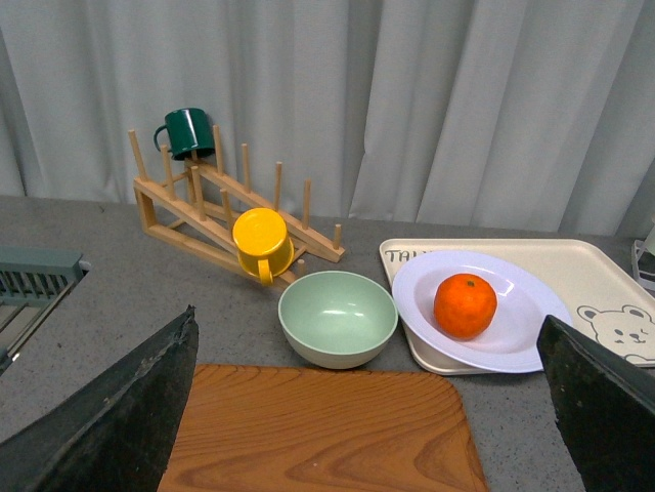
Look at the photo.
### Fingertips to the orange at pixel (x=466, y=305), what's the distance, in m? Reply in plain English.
roughly 0.397 metres

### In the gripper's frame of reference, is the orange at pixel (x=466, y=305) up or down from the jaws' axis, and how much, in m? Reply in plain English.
The TCP, moving up or down in the tool frame to center on the orange at pixel (x=466, y=305), needs to go 0.220 metres down.

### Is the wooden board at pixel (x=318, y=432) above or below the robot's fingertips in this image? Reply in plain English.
In the image, the wooden board at pixel (x=318, y=432) is below the robot's fingertips.

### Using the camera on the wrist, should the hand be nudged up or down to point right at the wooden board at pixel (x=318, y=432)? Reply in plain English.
Go down to aim at the wooden board at pixel (x=318, y=432).

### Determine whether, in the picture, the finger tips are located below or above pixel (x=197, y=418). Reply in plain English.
In the picture, the finger tips are above pixel (x=197, y=418).

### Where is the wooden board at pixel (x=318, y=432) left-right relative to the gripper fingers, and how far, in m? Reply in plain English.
0.018 metres left or so.

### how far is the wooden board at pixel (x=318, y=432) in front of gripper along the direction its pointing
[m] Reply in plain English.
0.167 metres in the pointing direction.

